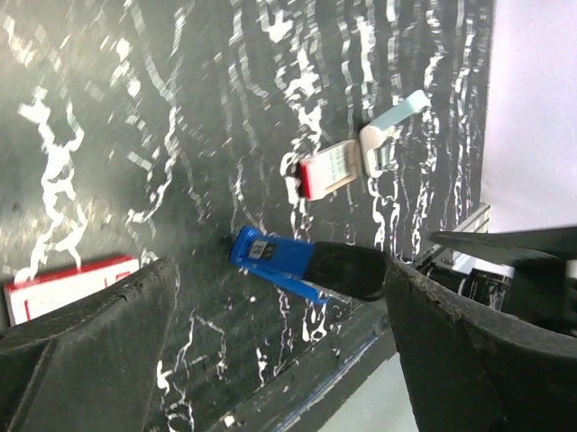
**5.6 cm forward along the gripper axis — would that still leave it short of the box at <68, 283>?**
No

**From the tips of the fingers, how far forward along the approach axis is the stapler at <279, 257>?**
Approximately 6.7 cm

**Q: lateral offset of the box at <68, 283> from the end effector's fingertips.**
11.8 cm left

